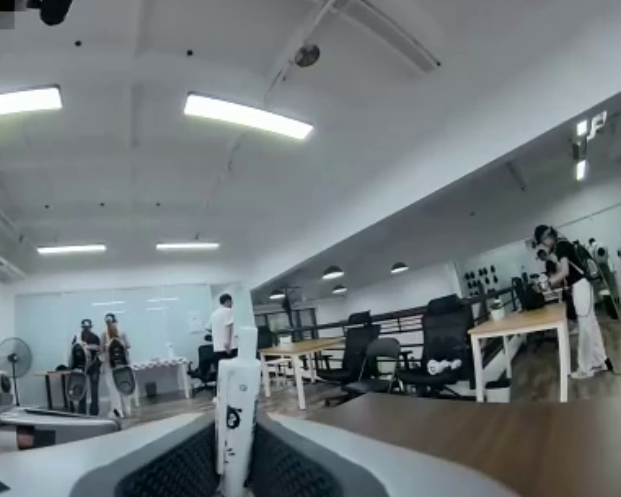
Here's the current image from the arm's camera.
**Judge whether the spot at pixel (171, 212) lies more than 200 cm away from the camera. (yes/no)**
Yes.

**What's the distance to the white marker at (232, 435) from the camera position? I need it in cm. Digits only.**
8

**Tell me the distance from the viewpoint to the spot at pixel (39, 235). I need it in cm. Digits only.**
306

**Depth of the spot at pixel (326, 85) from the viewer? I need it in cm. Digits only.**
281

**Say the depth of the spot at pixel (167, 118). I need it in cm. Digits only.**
253

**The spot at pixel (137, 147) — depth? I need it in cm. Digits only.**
273

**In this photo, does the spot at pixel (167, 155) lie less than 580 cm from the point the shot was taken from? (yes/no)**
Yes.

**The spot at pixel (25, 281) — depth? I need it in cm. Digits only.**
276

